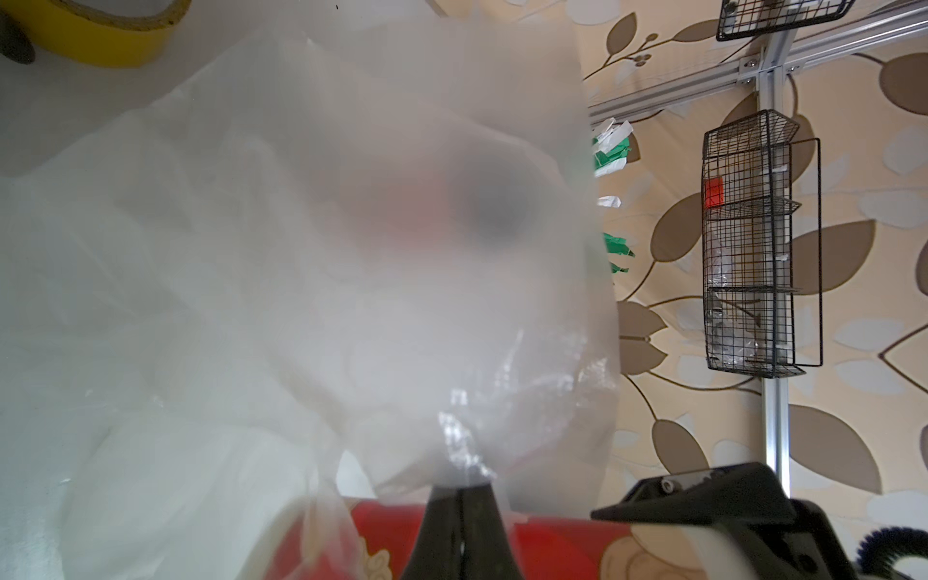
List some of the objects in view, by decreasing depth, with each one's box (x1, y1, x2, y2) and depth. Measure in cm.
1. red package: [704, 176, 725, 209], 54.3 cm
2. black wire basket: [702, 110, 804, 378], 53.1 cm

